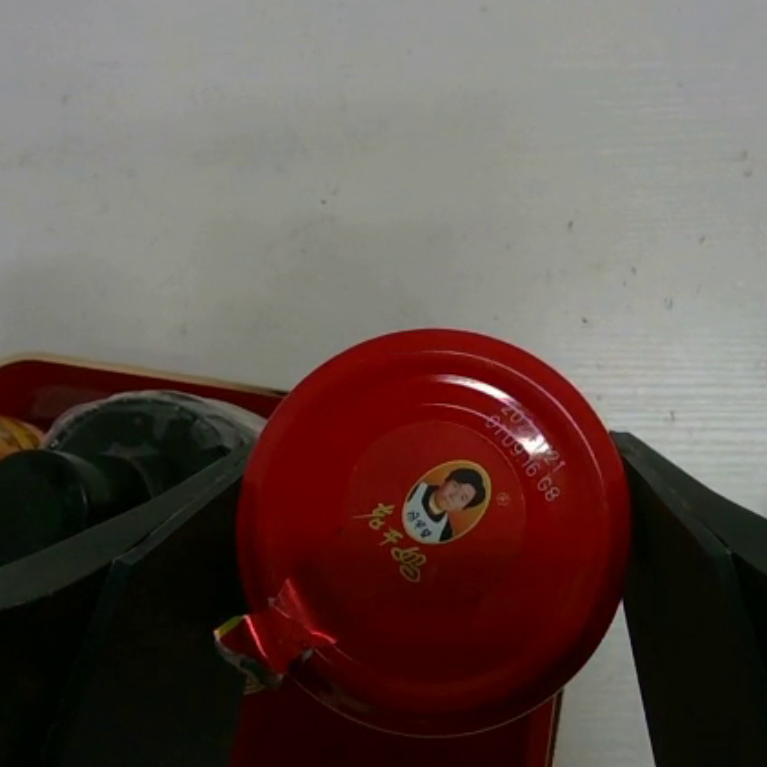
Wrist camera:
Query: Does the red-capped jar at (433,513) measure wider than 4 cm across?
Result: Yes
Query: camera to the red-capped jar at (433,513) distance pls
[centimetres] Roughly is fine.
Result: 11 cm
